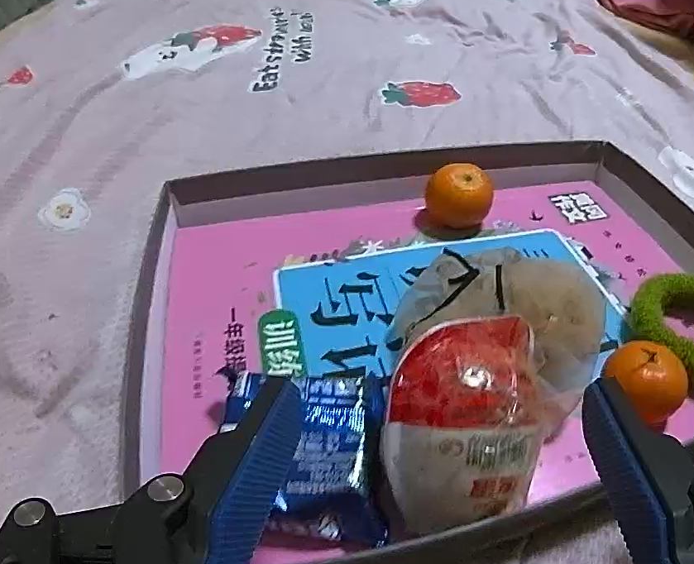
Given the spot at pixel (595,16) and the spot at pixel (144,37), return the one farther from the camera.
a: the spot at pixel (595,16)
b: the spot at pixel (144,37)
a

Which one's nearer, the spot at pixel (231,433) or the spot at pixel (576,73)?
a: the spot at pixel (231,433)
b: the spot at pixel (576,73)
a

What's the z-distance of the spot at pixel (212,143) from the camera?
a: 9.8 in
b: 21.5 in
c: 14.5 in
c

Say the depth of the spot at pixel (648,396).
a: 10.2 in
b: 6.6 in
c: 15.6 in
b

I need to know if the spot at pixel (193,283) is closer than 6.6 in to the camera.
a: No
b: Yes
a

